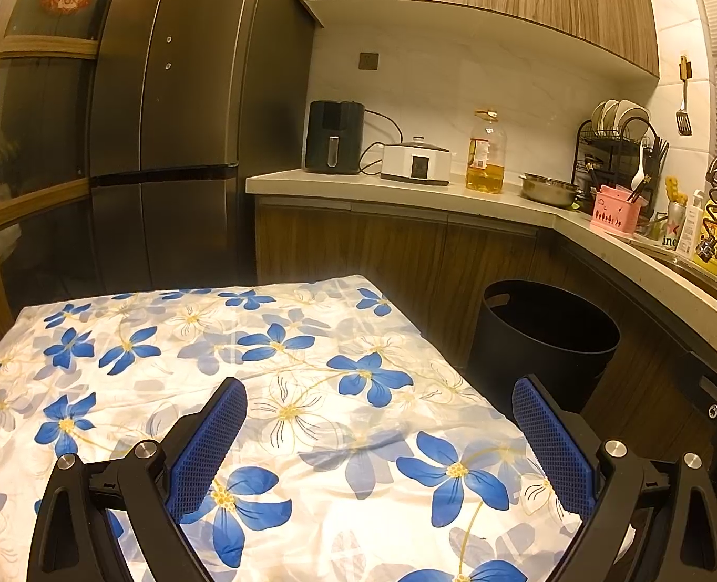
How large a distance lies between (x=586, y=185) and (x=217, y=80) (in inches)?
59.90

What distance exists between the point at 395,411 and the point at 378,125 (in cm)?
131.1

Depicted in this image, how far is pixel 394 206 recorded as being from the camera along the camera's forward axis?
3.059 feet

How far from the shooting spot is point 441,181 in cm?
113.3

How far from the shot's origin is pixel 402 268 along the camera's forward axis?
3.299 ft

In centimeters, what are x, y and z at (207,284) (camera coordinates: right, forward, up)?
(-49.5, 98.3, 2.0)

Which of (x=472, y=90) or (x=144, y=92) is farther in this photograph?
(x=472, y=90)

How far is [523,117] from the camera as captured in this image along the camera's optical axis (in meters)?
1.197

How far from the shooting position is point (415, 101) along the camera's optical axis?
49.36 inches

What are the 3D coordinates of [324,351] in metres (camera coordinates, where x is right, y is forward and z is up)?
(-0.044, 0.410, -0.077)

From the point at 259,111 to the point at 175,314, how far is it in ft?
2.578

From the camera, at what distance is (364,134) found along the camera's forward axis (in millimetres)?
1336

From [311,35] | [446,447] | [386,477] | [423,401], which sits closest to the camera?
[386,477]

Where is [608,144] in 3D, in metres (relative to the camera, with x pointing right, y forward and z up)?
(1.076, 0.996, 0.647)

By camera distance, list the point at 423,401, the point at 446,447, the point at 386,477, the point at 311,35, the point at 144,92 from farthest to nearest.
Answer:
1. the point at 311,35
2. the point at 144,92
3. the point at 423,401
4. the point at 446,447
5. the point at 386,477

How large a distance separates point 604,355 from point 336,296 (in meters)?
0.450

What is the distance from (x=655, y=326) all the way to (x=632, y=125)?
973mm

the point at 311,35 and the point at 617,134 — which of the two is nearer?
the point at 617,134

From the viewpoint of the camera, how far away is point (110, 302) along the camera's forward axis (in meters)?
0.462

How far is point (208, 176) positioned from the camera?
83.5 centimetres

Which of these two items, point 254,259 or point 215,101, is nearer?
point 215,101

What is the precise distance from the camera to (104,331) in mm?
379

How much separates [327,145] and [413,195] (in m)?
0.451
